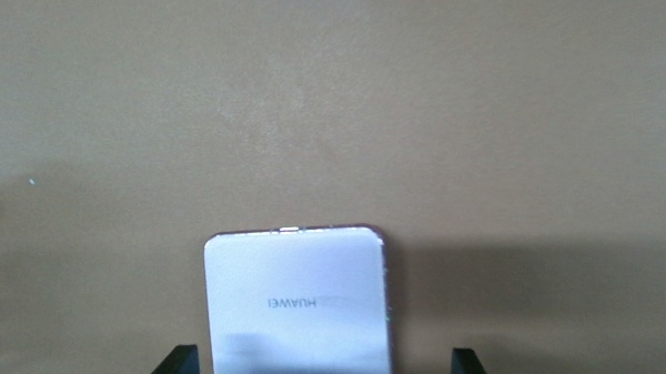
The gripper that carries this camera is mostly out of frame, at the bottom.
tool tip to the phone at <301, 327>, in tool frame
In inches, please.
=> Move the gripper 0.5 inches to the left, 0.3 inches up and 0.6 inches forward.
